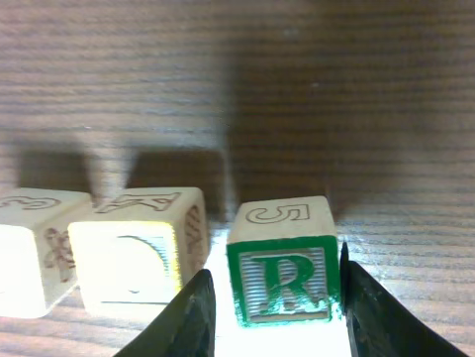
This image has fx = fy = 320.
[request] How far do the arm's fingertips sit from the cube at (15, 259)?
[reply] Approx. 7.1 centimeters.
